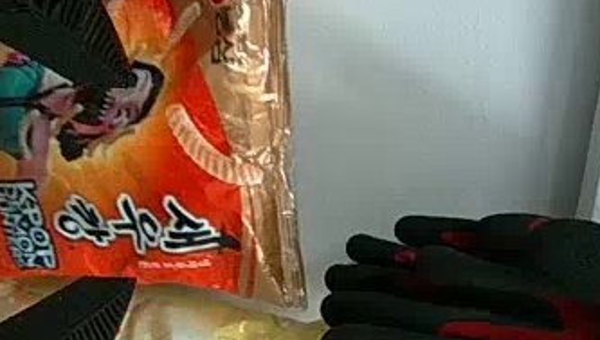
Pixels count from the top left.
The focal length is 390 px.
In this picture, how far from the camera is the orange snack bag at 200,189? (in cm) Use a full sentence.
The orange snack bag at 200,189 lies at roughly 16.8 cm from the camera.
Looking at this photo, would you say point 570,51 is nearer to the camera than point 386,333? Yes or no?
No.
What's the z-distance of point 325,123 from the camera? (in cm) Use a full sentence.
From the viewpoint of this photo, point 325,123 is 23.0 cm away.
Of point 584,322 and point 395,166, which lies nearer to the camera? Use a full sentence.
Of point 584,322 and point 395,166, nearest the camera position is point 584,322.
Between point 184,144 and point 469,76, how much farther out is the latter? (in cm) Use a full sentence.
The camera's distance to point 469,76 is greater than its distance to point 184,144 by 4.4 cm.
